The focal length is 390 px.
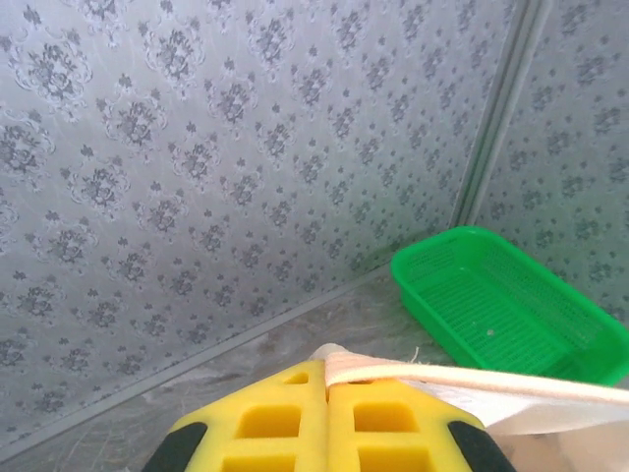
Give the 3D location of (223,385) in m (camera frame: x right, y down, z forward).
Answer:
(-0.159, 0.248, 0.639)

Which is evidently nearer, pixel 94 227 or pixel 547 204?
pixel 94 227

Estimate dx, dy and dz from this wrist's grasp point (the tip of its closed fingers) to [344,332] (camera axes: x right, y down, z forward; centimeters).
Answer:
(4.6, 14.6, 63.4)

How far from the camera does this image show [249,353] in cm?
68.8

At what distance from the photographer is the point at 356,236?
2.541ft

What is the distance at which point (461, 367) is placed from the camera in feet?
2.155

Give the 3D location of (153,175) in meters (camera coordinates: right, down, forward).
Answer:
(-0.203, -0.075, 0.472)

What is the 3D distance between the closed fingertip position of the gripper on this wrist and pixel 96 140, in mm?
426

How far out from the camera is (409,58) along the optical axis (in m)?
0.594

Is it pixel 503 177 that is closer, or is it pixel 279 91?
pixel 279 91

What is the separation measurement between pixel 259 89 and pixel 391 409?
18.85 inches

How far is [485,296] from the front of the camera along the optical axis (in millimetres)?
795

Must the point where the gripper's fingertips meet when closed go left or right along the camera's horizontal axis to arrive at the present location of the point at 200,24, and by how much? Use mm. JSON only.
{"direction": "left", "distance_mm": 129}

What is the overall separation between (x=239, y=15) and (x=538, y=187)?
2.138ft

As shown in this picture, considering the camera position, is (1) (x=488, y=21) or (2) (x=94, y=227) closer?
(2) (x=94, y=227)

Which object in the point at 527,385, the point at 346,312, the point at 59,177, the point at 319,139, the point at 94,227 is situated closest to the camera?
the point at 527,385

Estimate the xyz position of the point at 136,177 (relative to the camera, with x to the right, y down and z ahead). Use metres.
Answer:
(-0.220, -0.071, 0.462)

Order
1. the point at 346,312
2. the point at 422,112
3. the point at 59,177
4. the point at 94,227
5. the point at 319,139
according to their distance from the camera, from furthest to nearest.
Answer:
the point at 346,312, the point at 422,112, the point at 319,139, the point at 94,227, the point at 59,177

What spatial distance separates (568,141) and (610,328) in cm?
33.4

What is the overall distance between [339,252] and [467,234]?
0.275 meters

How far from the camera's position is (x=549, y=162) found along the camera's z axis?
737 mm

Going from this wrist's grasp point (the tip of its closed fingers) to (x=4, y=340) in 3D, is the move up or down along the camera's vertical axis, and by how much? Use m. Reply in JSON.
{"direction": "down", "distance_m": 0.097}

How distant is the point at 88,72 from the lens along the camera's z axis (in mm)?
376

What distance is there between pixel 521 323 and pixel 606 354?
5.68 inches

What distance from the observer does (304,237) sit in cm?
69.0

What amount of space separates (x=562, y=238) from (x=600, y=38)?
358mm

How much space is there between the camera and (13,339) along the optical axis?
0.488m
